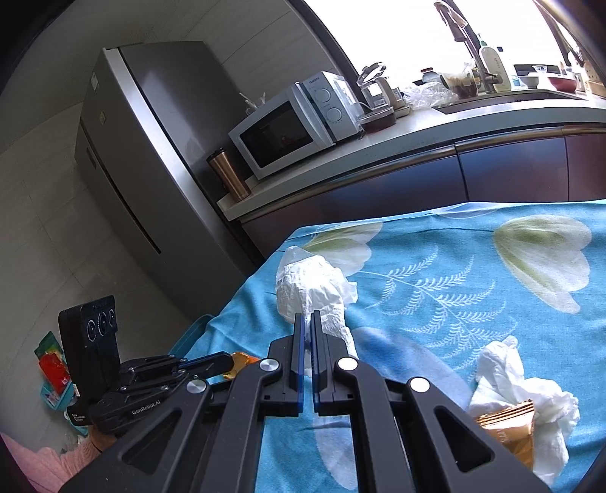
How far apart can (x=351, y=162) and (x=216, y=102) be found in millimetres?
769

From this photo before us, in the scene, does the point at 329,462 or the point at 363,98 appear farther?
the point at 363,98

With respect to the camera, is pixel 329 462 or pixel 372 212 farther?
pixel 372 212

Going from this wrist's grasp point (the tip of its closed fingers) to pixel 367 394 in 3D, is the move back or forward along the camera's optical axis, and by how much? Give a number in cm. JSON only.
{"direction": "back", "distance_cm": 6.6}

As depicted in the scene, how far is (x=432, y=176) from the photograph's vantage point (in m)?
0.46

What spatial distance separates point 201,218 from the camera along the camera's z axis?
73.3 centimetres

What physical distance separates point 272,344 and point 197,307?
1331 mm

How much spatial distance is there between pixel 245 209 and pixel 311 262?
2.083ft

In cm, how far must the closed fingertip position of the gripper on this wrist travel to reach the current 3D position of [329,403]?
6.4

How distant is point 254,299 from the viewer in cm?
35.0

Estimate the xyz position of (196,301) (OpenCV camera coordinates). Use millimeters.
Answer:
(-615, 217, 1213)

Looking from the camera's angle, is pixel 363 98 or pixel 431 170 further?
pixel 363 98

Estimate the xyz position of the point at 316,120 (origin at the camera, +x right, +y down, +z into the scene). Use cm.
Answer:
(3.6, -44.0, 62.1)

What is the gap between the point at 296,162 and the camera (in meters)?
0.82

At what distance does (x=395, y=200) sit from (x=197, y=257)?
2.518 feet

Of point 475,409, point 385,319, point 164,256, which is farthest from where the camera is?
point 164,256

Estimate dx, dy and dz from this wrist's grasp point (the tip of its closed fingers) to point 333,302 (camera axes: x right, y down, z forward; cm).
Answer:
(1.8, -1.0, 2.4)

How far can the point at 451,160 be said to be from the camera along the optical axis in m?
0.41

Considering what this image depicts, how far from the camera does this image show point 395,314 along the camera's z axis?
0.694 ft

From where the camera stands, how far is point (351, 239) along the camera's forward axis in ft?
1.15

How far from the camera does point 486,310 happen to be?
0.15 meters

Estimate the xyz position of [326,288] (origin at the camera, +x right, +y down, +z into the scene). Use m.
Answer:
(0.015, 0.017, 0.155)

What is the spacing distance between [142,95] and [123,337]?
4.402 feet

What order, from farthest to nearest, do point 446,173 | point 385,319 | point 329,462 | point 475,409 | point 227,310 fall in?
point 446,173
point 227,310
point 385,319
point 329,462
point 475,409

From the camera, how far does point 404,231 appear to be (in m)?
0.29

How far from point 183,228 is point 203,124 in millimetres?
430

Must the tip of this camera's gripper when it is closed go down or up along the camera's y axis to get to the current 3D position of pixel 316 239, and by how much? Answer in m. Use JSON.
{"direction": "up", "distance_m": 0.079}
